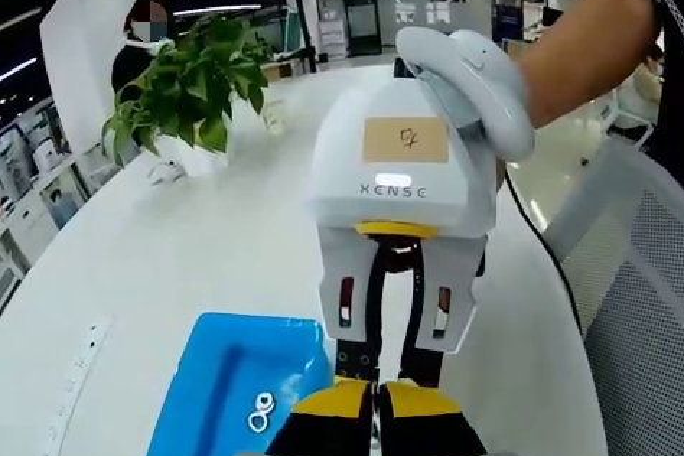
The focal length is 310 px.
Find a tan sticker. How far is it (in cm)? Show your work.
Pixel: (404, 140)
Opposite edges: (362, 139), (448, 139)
Size in pixels = 448 − 362 = 86 px
Actual size ≈ 2.7 cm
Distance from the camera = focal length × actual size ÷ size in pixels = 310 × 2.7 ÷ 86 = 9.7 cm
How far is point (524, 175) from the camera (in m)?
1.92
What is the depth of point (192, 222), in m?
0.46
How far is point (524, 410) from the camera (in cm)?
20.1
